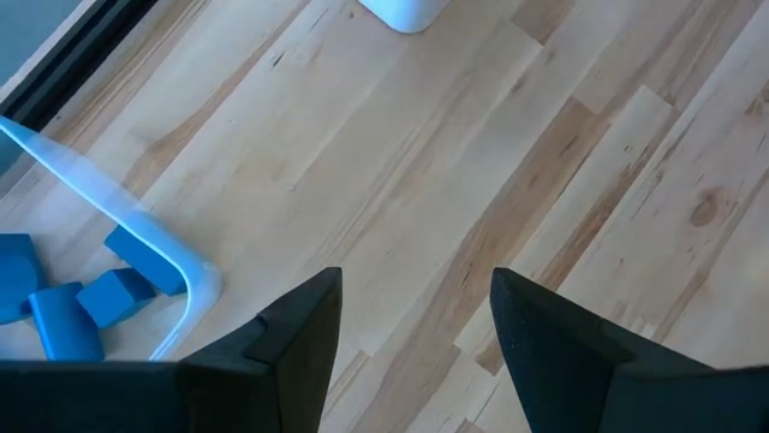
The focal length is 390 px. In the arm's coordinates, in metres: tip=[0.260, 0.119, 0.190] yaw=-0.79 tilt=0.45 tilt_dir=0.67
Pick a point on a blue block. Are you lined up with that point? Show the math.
Blue block: pixel (67, 330)
Going straight down, the gripper lands at: (387, 269)
Offset right in the picture ≈ -0.226 m
Offset up in the picture ≈ -0.041 m
Picture right, in the arm's axes = (cos(yaw), sin(yaw)) = (cos(-0.79), sin(-0.79)) = (0.704, -0.710)
Picture up, in the arm's axes = (-sin(yaw), cos(yaw)) = (0.710, 0.704)
Move = offset right * picture right + offset up * picture up = -0.226 * (0.704, -0.710) + (-0.041) * (0.710, 0.704) = (-0.188, 0.132) m
Goal = tip + move = (0.260, 0.119) + (-0.188, 0.132) = (0.072, 0.251) m
Distance to move = sqrt((-0.188)^2 + 0.132^2) = 0.230 m
Lined up (within 0.02 m)? 0.230 >= 0.02, so no
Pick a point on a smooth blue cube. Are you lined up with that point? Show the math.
Smooth blue cube: pixel (121, 292)
Going straight down, the gripper lands at: (387, 269)
Offset right in the picture ≈ -0.188 m
Offset up in the picture ≈ -0.015 m
Picture right, in the arm's axes = (cos(yaw), sin(yaw)) = (cos(-0.79), sin(-0.79)) = (0.704, -0.710)
Picture up, in the arm's axes = (-sin(yaw), cos(yaw)) = (0.710, 0.704)
Move = offset right * picture right + offset up * picture up = -0.188 * (0.704, -0.710) + (-0.015) * (0.710, 0.704) = (-0.143, 0.123) m
Goal = tip + move = (0.260, 0.119) + (-0.143, 0.123) = (0.117, 0.242) m
Distance to move = sqrt((-0.143)^2 + 0.123^2) = 0.189 m
Lined up (within 0.02 m)? 0.189 >= 0.02, so no
